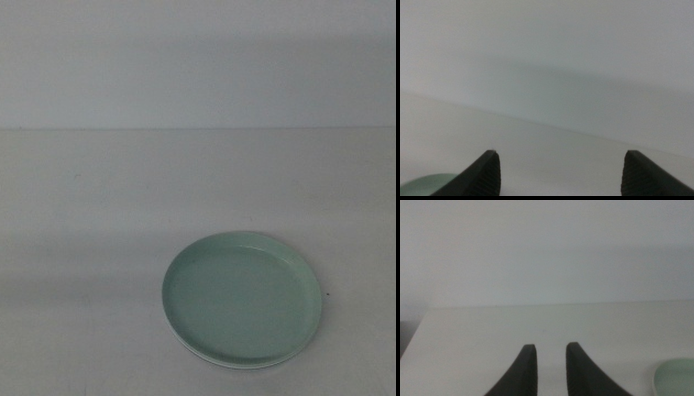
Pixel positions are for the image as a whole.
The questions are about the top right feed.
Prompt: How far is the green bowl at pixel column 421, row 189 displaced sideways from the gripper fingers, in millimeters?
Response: left: 235

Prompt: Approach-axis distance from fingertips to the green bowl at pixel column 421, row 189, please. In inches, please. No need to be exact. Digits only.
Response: 11

